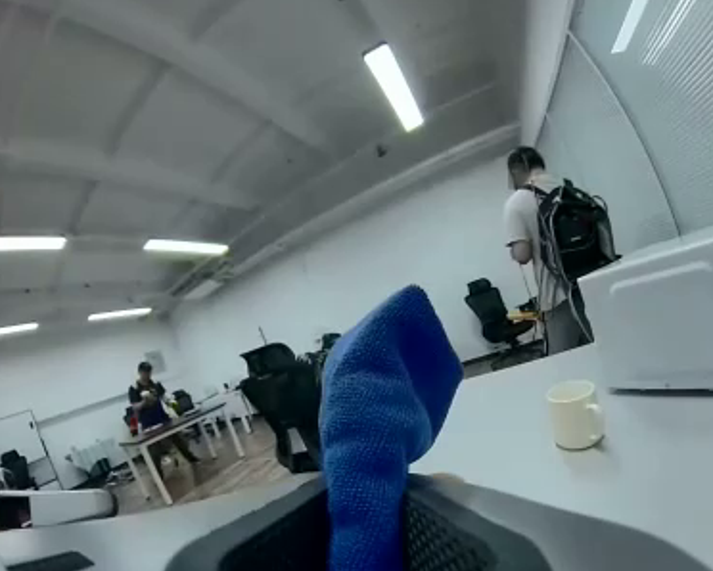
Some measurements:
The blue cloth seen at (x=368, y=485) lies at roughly 8.0 cm from the camera.
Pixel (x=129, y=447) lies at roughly 238.3 cm from the camera.
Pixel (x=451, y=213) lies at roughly 377.7 cm from the camera.
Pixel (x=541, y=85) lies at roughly 215.7 cm from the camera.
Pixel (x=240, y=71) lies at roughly 244.9 cm from the camera.
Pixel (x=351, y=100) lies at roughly 327.0 cm from the camera.
